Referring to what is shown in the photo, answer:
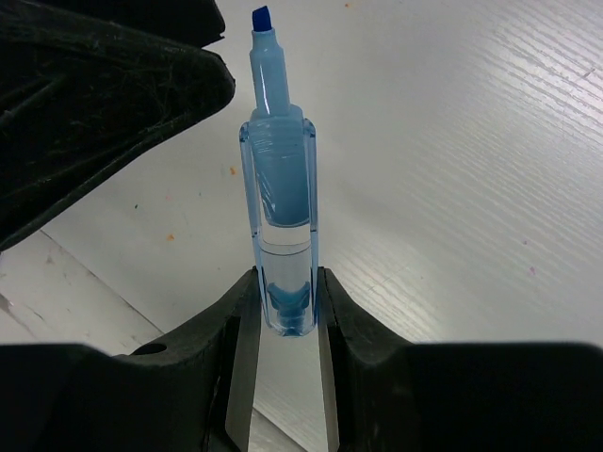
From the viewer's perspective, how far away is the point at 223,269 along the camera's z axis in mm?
260

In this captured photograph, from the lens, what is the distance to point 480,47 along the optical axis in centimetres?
18.3

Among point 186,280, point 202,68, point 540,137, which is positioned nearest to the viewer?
point 202,68

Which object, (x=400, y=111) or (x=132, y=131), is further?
(x=400, y=111)

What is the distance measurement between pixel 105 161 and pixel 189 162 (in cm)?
16.2

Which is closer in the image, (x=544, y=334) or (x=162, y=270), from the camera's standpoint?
(x=544, y=334)

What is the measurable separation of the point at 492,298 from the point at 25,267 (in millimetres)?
369

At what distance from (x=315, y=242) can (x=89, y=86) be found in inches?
3.58

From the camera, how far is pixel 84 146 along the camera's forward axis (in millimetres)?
89

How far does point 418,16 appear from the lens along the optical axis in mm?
189

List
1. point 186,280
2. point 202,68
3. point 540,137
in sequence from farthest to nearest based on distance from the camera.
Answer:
point 186,280 > point 540,137 > point 202,68

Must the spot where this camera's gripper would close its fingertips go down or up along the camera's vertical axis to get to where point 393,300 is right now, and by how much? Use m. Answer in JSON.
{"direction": "down", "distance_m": 0.024}

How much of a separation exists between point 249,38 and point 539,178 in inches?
7.02

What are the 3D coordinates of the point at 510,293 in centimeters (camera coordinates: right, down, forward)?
(11.3, 3.5, 20.3)

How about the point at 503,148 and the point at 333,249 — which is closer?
the point at 503,148

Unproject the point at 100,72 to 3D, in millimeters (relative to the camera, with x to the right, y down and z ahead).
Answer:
(-43, -33, 78)

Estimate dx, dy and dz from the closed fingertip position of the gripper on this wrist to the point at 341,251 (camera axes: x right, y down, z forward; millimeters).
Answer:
(29, -5, 80)

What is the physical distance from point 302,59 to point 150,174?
0.134 m

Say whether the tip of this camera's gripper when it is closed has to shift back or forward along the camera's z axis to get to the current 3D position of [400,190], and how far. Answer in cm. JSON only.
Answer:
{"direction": "forward", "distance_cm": 6.1}

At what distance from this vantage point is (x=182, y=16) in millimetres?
106

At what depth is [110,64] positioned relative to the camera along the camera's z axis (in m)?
0.078

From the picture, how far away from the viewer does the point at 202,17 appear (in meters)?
0.108

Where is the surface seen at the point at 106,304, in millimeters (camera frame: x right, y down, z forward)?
(-159, 62, 299)

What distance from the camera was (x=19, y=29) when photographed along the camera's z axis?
0.227ft

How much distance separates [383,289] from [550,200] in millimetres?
100

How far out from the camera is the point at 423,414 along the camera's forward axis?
30 millimetres

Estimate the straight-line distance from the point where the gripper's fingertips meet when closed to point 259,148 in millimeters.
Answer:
52
